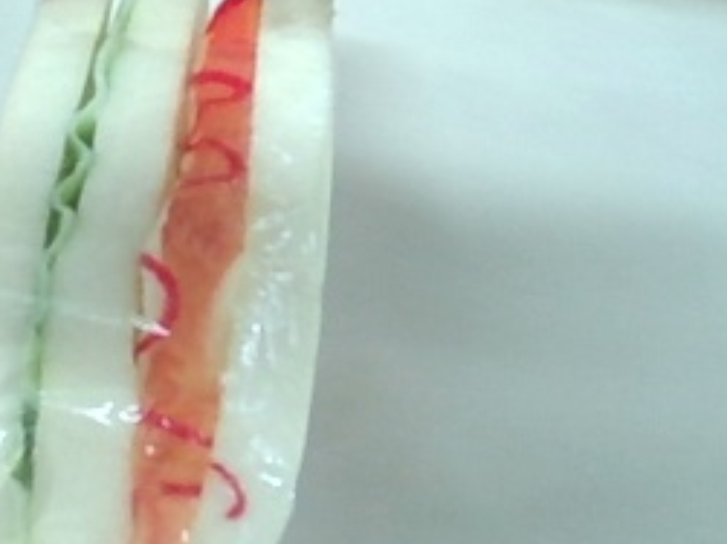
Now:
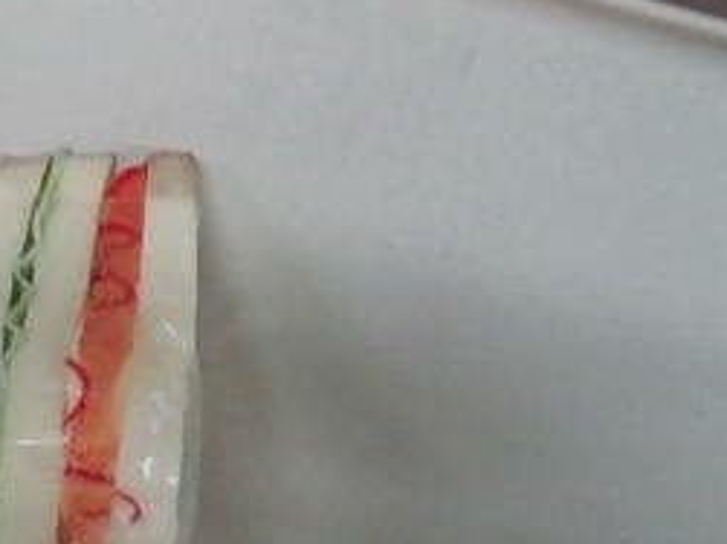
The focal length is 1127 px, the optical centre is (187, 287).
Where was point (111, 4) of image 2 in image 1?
[548, 96]
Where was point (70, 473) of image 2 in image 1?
moved
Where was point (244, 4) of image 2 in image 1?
[696, 81]
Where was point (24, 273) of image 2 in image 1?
moved
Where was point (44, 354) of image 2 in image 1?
moved
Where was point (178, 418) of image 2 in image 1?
moved
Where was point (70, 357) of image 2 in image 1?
moved
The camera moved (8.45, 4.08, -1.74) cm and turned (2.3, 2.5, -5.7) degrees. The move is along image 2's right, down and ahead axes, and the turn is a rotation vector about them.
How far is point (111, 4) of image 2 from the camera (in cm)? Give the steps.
In image 1: (548, 96)
Lens distortion: small
Corrected for the turn = (548, 96) rotated by (-2.3, -2.5, 5.7) degrees = (507, 178)
Shift in x = 507 - 111 = 396 px
Pixels from centre = 507 - 187 = 320 px
Depth = (focal length × move right - pixels from centre × move ahead) / shift = (1127 × 8.45 - 320 × (-1.74)) / 396 = (9523.15 - (-556.8)) / 396 = 10079.95 / 396 = 25.5 cm
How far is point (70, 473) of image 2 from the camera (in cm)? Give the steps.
In image 1: it moved, so can't triangulate
Depth by eye ≈ 21.5 cm
